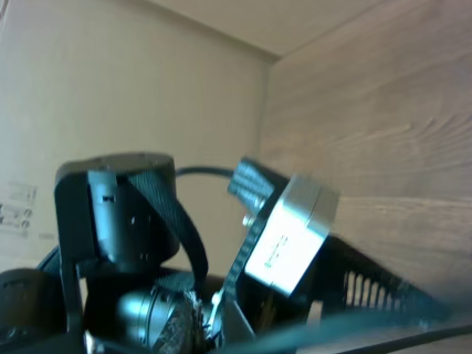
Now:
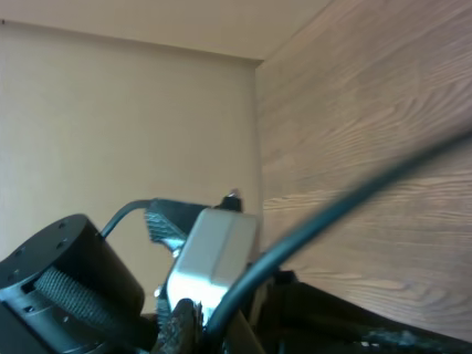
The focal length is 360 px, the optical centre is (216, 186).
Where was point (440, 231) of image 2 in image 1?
[433, 253]
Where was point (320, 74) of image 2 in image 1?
[339, 80]
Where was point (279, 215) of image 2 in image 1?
hidden
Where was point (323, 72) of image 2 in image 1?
[343, 78]
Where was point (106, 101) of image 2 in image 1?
[117, 60]
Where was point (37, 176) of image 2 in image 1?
[29, 120]
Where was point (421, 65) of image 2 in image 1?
[448, 88]
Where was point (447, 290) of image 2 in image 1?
hidden
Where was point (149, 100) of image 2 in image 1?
[161, 69]
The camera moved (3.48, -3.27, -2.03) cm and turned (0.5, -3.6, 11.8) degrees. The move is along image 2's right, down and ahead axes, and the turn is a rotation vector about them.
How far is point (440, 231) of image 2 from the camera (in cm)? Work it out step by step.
Same point in image 1: (433, 253)
Lens distortion: small
Corrected for the turn = (433, 253) rotated by (-0.5, 3.6, -11.8) degrees = (475, 209)
Disparity in x = 475 - 440 = 35 px
Pixels from centre = 475 - 216 = 259 px
Depth = (focal length × move right - pixels from centre × move ahead) / disparity = (360 × 3.48 - 259 × (-2.03)) / 35 = (1252.8 - (-525.77)) / 35 = 1778.57 / 35 = 50.8 cm
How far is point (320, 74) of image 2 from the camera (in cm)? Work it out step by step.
Same point in image 1: (339, 80)
Lens distortion: small
Corrected for the turn = (339, 80) rotated by (-0.5, 3.6, -11.8) degrees = (340, 55)
Disparity in x = 340 - 320 = 20 px
Pixels from centre = 340 - 216 = 124 px
Depth = (focal length × move right - pixels from centre × move ahead) / disparity = (360 × 3.48 - 124 × (-2.03)) / 20 = (1252.8 - (-251.72)) / 20 = 1504.52 / 20 = 75.2 cm
